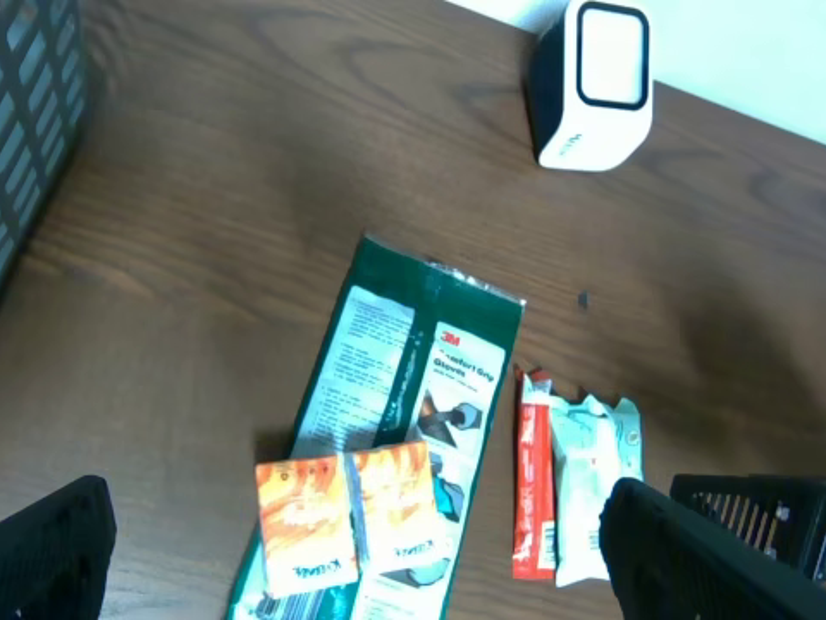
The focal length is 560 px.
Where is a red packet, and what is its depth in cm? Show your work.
Pixel: (534, 519)
Edge pixels: (534, 372), (534, 579)
Apparent size = 579 - 372 = 207 px
Real size ≈ 14.7 cm
Distance = focal length × real size / apparent size = 560 × 14.7 / 207 = 39.8 cm
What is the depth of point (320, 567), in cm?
32.7
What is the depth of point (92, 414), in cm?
35.4
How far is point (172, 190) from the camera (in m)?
0.410
